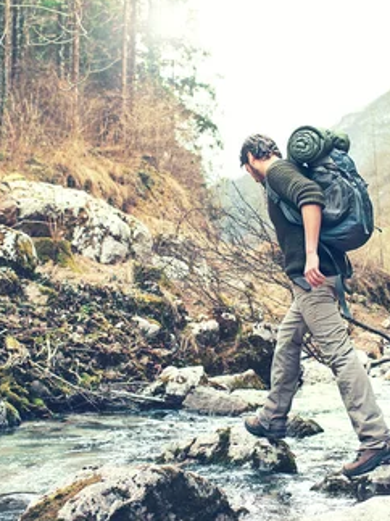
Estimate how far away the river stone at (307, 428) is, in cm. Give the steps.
Edges: (287, 429), (323, 429)
Physical size ≈ 32.6 cm
Size in pixels = 323 - 287 = 36 px
Focal length ≈ 850 px
Distance = focal length · physical size / size in pixels = 850 · 32.6 / 36 = 769.7 cm
